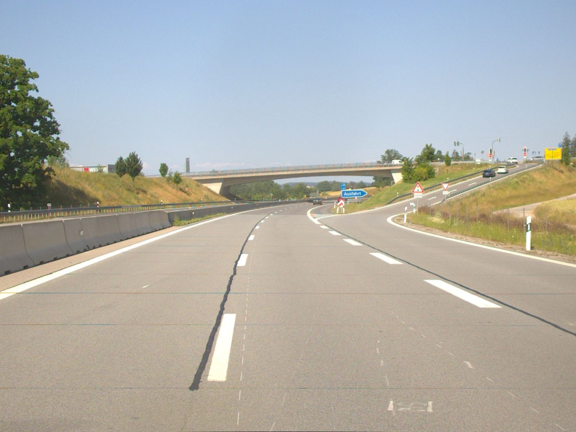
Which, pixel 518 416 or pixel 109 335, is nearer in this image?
pixel 518 416

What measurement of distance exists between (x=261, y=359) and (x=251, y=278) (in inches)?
459

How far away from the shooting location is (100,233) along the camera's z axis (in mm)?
39147

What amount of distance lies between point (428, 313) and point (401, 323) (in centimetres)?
135

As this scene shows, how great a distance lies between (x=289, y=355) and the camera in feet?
39.2

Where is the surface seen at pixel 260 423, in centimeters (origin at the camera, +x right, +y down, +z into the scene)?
(-18, 139, 830)

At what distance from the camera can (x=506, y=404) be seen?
925cm

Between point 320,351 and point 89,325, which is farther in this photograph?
point 89,325

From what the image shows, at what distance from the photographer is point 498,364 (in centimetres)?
1146

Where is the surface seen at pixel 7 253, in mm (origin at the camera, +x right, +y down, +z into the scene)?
(-5818, 766, 25512)

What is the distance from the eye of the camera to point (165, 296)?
18.9 m

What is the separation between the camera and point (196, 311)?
16487mm

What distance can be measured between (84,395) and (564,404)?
3.66 metres

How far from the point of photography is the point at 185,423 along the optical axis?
8.33 m

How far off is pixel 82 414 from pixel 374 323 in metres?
6.99

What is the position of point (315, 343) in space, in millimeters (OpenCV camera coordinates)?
(285, 1326, 12955)

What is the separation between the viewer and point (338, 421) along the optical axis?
8.44 metres

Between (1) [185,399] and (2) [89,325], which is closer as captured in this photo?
(1) [185,399]

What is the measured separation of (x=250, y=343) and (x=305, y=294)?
651 cm

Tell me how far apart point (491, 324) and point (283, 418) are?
722cm

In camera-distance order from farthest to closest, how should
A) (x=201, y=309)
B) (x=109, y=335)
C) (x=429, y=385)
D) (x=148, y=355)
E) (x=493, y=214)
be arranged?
(x=493, y=214), (x=201, y=309), (x=109, y=335), (x=148, y=355), (x=429, y=385)

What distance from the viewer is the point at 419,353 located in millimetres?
12243

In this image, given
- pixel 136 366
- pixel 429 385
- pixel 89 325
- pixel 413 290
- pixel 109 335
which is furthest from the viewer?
pixel 413 290
